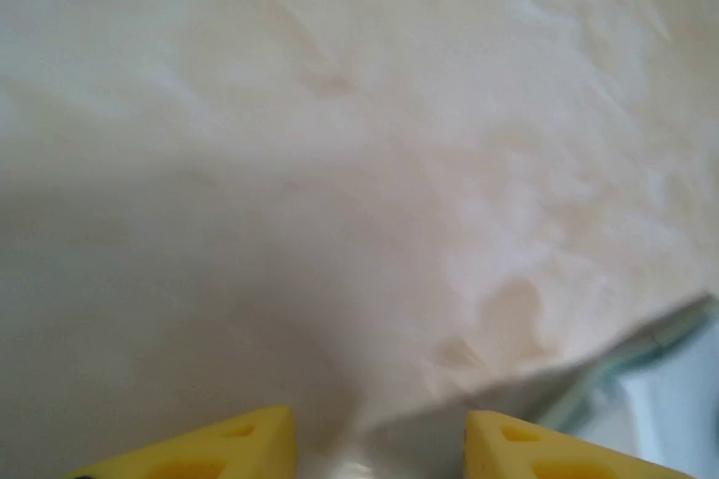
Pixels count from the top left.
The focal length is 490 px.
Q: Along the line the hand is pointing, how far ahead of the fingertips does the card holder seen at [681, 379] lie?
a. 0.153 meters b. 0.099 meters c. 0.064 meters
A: c
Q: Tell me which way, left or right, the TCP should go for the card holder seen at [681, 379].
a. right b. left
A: a
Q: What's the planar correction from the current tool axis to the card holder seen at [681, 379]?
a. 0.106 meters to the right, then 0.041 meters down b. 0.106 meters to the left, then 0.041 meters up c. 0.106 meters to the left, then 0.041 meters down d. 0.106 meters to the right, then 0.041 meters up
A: a
